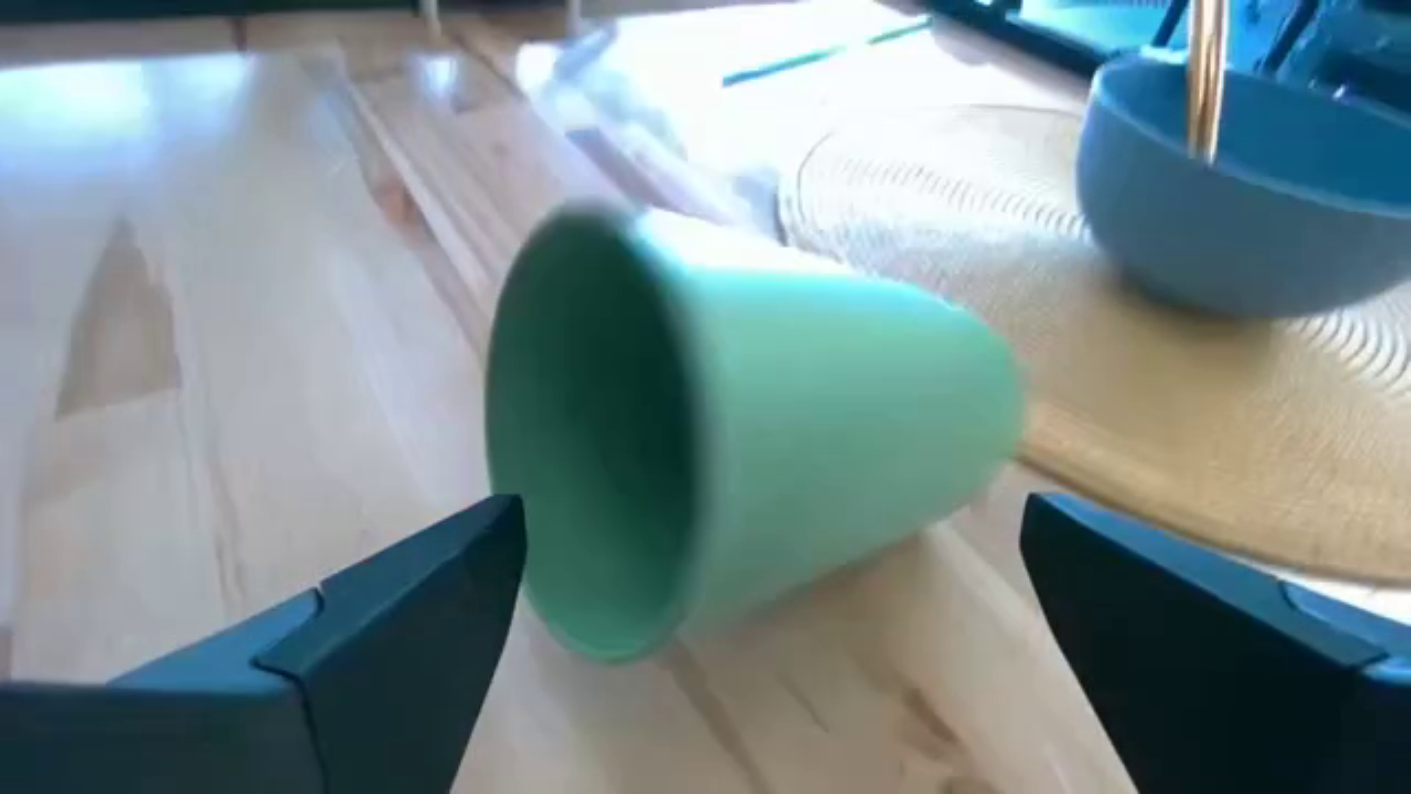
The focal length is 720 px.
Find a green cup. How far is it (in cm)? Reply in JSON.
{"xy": [757, 406], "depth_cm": 11.0}
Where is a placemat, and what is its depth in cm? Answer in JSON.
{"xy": [1218, 422], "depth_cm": 26.1}
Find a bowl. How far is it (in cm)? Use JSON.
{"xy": [1262, 232], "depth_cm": 24.5}
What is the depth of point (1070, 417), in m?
0.25
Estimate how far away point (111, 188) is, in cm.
28.8
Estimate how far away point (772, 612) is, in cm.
18.7
